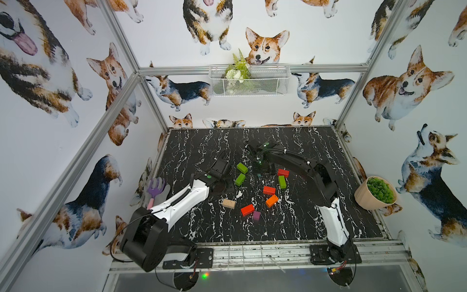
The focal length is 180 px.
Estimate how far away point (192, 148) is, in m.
1.14
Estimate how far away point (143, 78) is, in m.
0.96
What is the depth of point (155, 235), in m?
0.41
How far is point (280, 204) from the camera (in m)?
0.90
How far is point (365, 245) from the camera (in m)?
0.80
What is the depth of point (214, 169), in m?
0.68
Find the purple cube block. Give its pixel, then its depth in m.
(257, 214), 0.867 m
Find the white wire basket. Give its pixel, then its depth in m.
(271, 81), 0.867 m
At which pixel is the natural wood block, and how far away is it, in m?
(229, 204), 0.878 m
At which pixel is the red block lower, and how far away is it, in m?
(246, 210), 0.862 m
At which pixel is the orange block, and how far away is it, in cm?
(272, 201), 88.7 cm
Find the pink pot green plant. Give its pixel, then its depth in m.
(366, 193), 0.814 m
